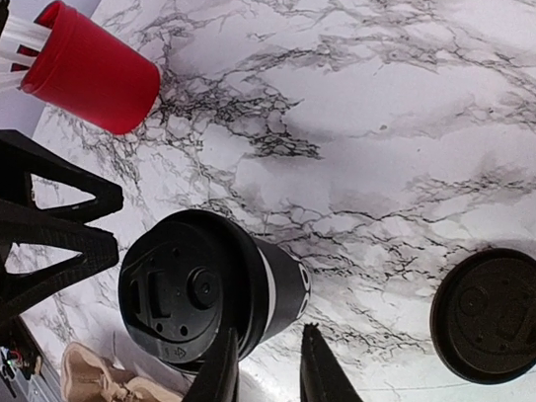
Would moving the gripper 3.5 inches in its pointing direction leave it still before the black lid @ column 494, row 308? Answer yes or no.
no

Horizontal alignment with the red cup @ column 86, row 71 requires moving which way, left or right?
left

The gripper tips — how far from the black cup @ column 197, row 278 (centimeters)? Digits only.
6.4

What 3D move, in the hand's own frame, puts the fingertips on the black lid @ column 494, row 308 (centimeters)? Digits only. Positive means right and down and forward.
(13.6, 5.7, 4.7)

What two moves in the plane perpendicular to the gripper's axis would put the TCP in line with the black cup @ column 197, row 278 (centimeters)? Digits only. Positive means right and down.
(-3.2, 2.1)

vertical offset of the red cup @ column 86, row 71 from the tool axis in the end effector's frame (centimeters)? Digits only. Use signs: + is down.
-4.6

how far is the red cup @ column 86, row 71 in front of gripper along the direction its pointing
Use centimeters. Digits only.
25.9

